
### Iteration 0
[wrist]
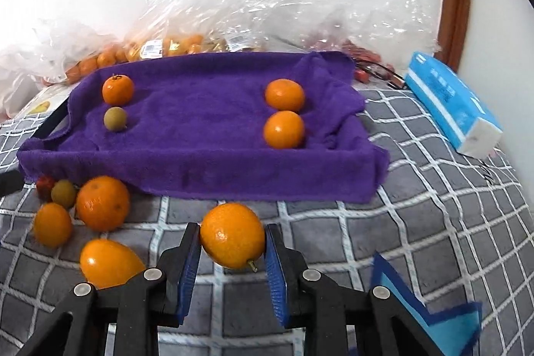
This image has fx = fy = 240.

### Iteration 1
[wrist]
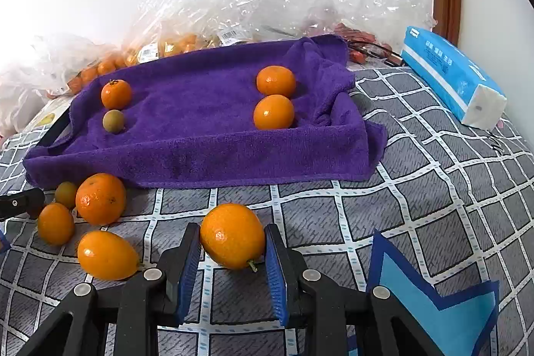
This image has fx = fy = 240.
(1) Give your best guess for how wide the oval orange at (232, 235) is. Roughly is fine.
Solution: approximately 3 cm
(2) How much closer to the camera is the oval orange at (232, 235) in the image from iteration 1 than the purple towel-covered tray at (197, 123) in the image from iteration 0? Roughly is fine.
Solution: 12 cm
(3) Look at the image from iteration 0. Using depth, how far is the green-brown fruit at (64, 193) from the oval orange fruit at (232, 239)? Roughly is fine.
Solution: approximately 15 cm
